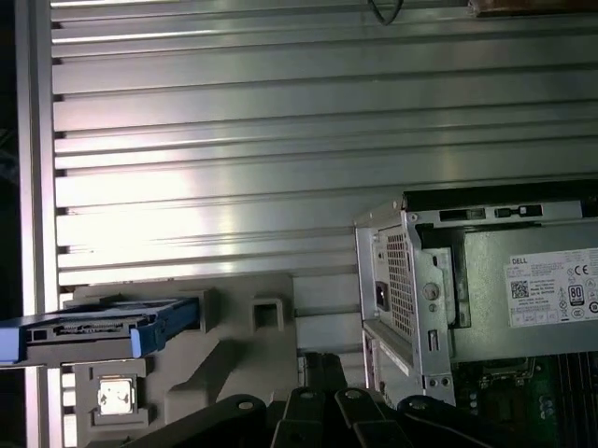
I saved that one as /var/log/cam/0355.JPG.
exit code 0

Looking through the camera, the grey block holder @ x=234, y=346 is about 14.3 inches away.
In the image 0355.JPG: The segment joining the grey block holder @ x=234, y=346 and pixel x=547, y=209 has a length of 11.3 inches.
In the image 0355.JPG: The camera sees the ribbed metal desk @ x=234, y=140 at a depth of 15.1 inches.
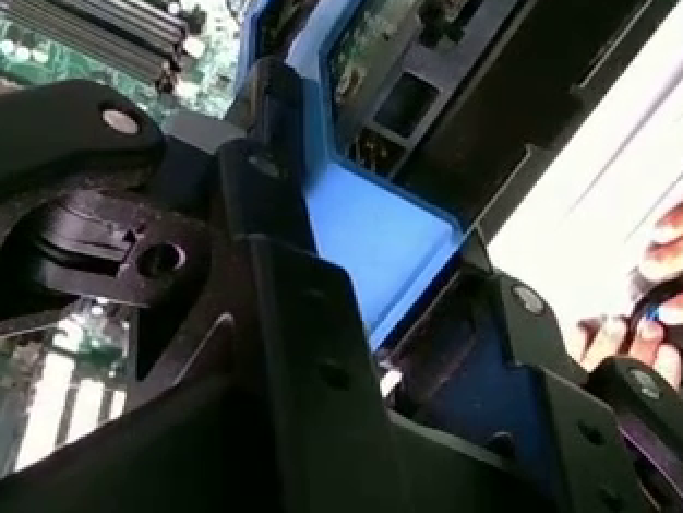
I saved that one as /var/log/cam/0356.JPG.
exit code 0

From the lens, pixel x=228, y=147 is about 4.7 inches away.
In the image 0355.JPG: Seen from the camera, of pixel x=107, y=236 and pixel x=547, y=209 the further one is pixel x=107, y=236.
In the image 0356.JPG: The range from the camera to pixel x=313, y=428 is 3.0 inches.
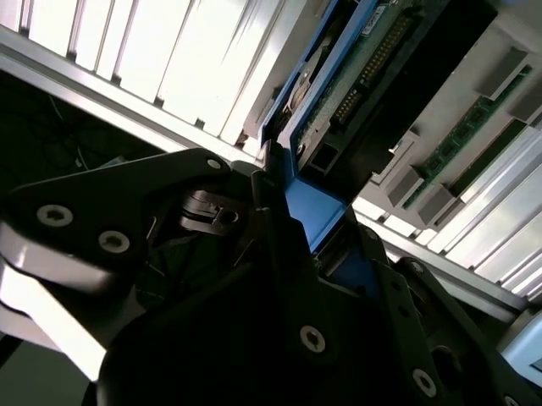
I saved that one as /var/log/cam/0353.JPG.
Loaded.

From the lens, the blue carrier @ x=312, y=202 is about 5.1 inches away.
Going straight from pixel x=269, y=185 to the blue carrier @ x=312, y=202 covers 0.9 inches.
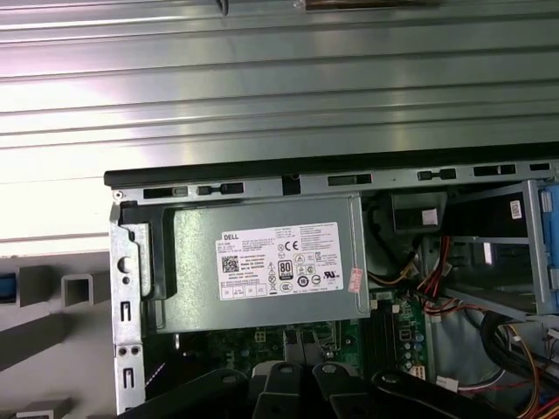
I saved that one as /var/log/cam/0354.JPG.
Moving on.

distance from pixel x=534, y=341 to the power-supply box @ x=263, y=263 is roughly 13.7 inches
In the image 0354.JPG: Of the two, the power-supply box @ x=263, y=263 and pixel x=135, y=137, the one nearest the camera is the power-supply box @ x=263, y=263.
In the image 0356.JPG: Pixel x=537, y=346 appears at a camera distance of 4.7 inches.
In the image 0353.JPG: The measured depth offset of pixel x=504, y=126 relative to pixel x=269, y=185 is 6.2 inches.
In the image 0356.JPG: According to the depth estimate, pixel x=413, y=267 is 5.3 inches from the camera.
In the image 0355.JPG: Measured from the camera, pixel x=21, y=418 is 14.4 inches away.
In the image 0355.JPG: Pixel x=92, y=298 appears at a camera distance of 13.4 inches.
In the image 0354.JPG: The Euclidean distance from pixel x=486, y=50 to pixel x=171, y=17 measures 14.4 inches.
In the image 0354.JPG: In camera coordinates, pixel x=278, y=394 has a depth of 3.6 inches.
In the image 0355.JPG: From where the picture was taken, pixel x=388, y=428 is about 3.5 inches away.
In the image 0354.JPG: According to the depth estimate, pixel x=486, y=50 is 15.6 inches from the camera.
